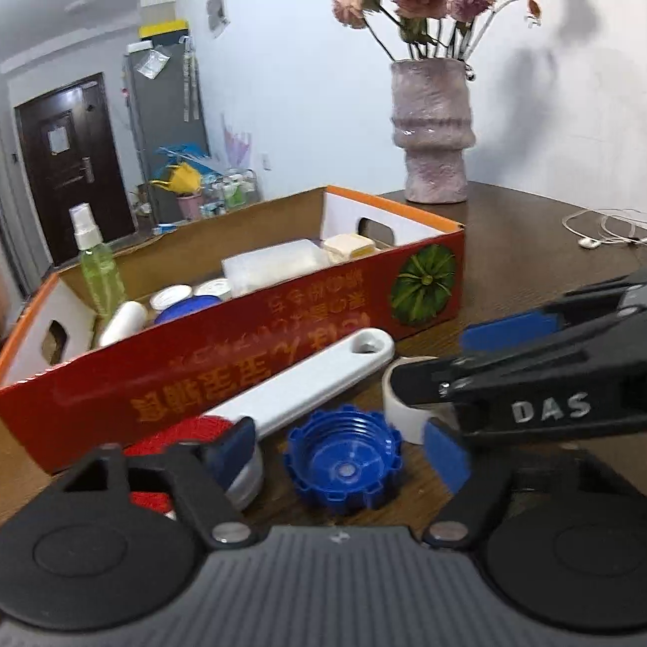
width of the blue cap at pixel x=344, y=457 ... 5.1 cm
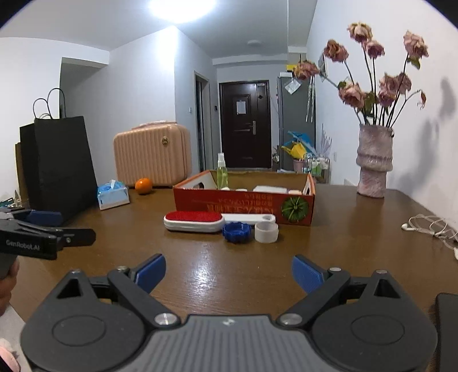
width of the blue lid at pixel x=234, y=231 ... 5.3 cm
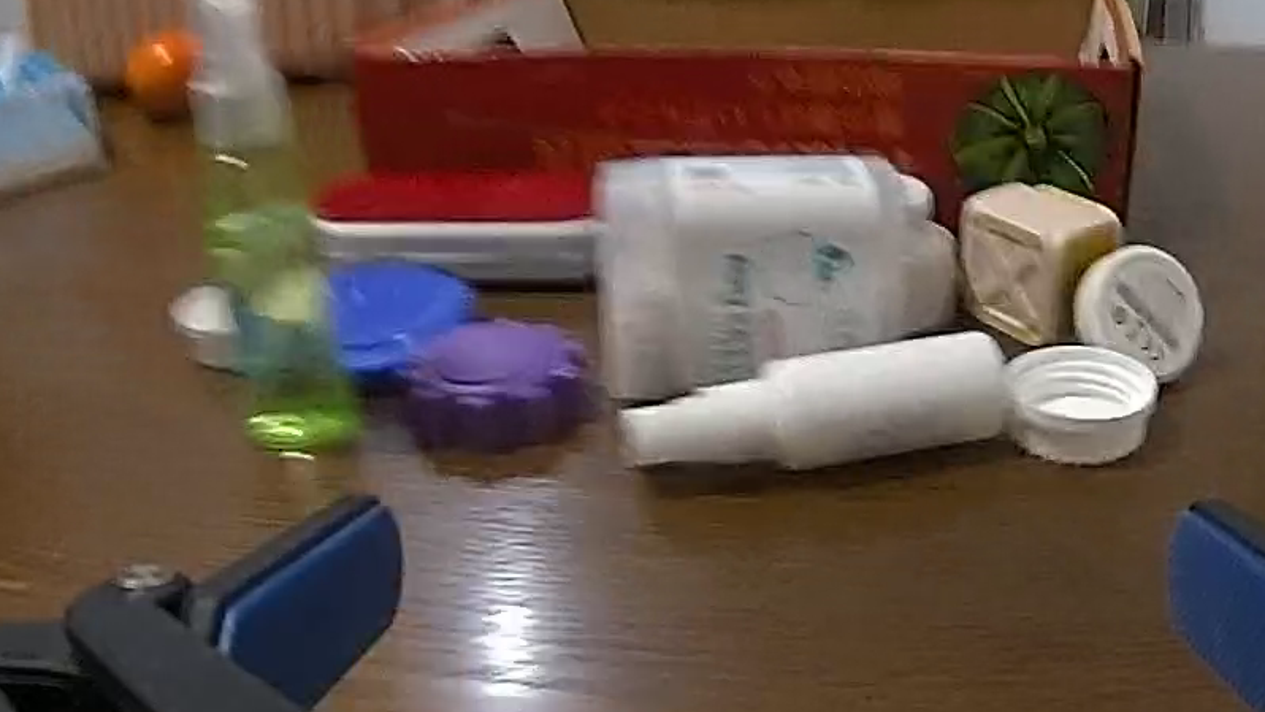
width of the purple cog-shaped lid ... 5.2 cm
